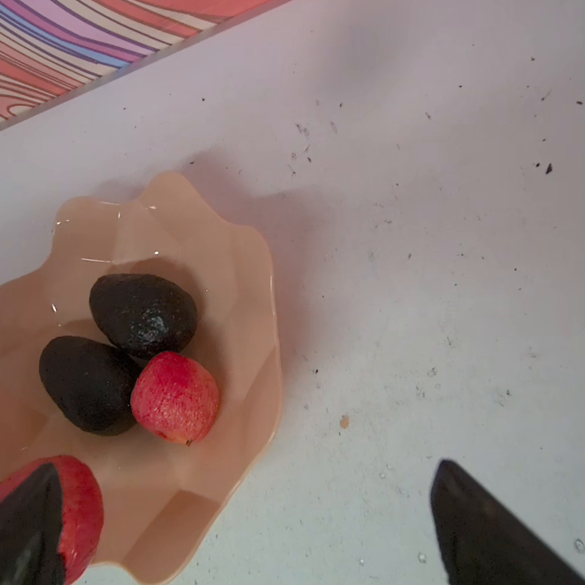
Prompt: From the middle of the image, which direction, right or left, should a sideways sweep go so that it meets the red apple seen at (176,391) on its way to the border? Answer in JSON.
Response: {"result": "left"}

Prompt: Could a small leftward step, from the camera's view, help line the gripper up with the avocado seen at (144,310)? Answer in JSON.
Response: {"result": "yes"}

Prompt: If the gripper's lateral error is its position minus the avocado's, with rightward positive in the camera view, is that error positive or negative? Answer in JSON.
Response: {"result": "positive"}

